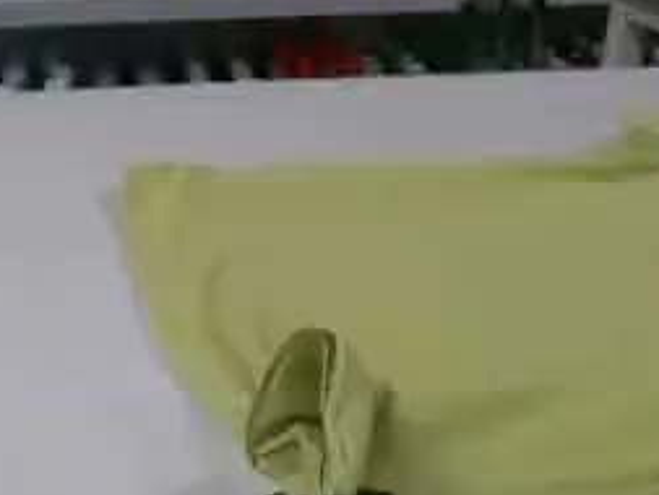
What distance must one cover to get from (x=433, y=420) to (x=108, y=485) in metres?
0.093

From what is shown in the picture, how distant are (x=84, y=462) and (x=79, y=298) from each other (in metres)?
0.090

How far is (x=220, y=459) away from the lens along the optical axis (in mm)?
233

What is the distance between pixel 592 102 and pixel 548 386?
294 millimetres

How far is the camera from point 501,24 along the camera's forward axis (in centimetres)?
133.0

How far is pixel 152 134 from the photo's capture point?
0.456m

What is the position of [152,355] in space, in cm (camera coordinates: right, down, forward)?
(-5.9, 3.6, 28.1)

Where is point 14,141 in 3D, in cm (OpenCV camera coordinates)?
(-16.4, -5.5, 44.0)

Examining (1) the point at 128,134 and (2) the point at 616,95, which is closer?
(1) the point at 128,134

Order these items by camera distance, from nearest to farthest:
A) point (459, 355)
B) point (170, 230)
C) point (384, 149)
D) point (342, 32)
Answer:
point (459, 355)
point (170, 230)
point (384, 149)
point (342, 32)

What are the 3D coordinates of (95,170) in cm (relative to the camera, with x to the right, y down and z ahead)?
(-11.4, -3.7, 41.4)

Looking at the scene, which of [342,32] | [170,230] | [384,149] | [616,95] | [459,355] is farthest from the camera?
[342,32]

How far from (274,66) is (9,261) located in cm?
106.4

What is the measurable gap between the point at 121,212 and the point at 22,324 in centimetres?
9.3

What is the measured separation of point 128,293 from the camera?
1.036ft

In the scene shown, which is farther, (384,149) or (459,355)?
(384,149)

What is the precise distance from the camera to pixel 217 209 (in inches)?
14.77

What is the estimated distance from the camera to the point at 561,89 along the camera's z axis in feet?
1.766

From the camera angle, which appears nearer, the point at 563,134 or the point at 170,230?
the point at 170,230

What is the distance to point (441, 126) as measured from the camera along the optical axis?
477 mm

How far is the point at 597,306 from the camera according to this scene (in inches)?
12.59

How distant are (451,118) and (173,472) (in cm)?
30.7

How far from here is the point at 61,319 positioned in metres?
0.297
